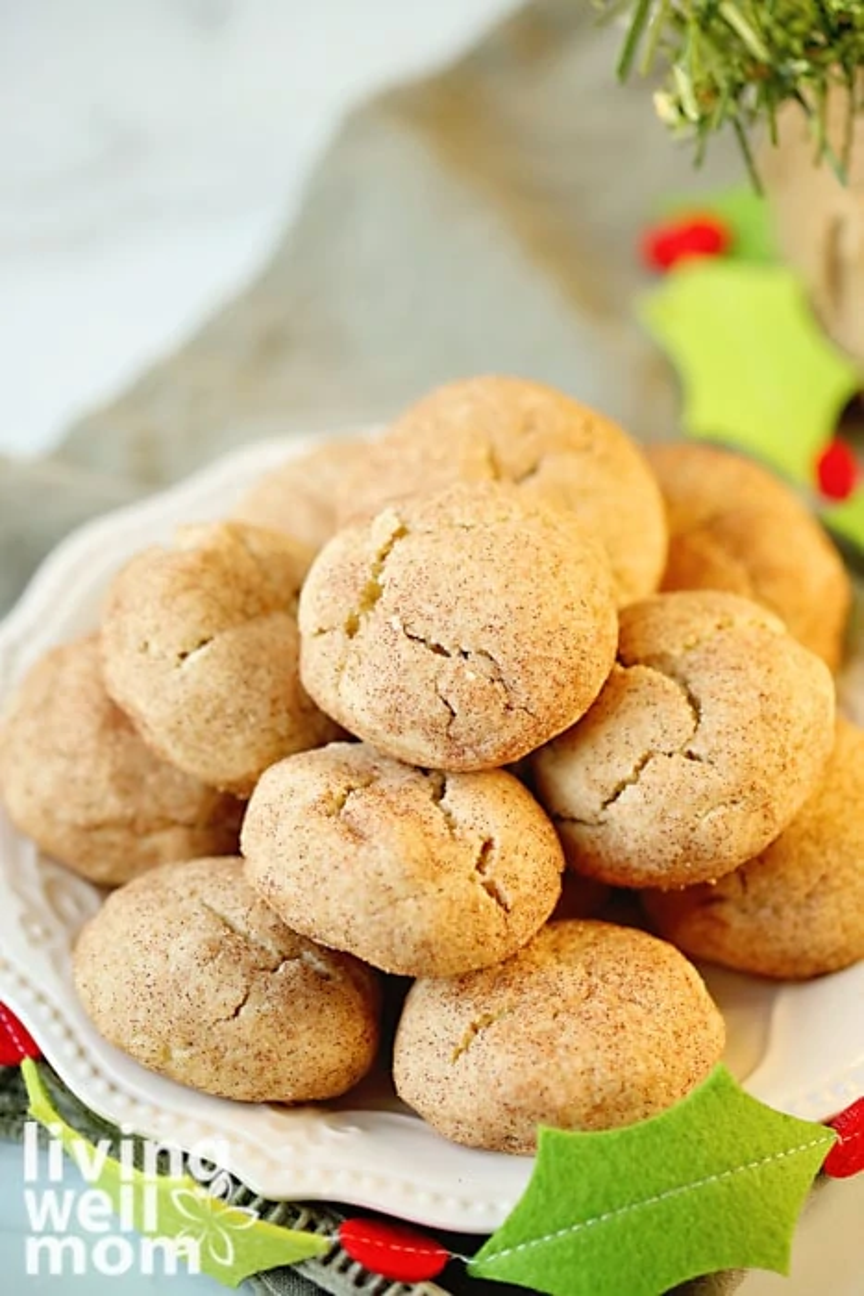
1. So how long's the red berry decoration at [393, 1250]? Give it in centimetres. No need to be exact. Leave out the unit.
2
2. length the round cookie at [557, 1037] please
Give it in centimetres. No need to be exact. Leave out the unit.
6
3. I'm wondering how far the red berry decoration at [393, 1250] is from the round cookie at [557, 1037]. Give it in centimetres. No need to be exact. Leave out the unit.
4
